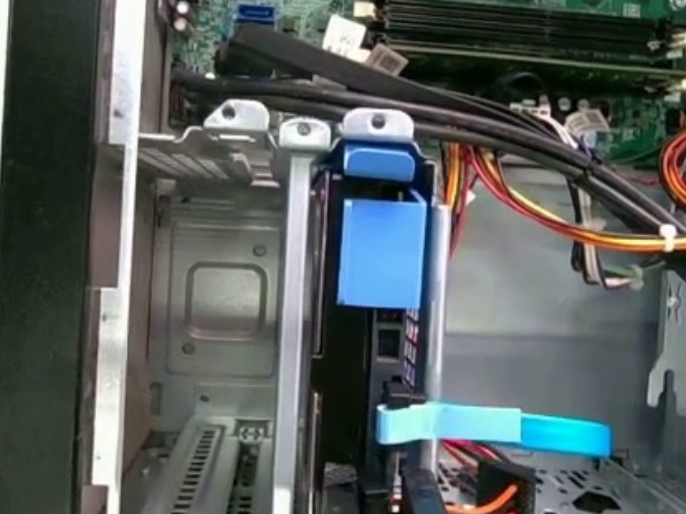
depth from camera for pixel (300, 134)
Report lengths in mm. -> Roughly 156 mm.
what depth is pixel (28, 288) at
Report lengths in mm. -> Roughly 136 mm.
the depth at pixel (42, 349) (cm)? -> Roughly 13.7 cm.
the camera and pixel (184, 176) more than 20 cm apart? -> Yep.
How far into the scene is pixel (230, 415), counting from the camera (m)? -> Roughly 0.309 m.
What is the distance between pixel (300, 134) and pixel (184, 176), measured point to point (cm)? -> Roughly 14.9 cm.
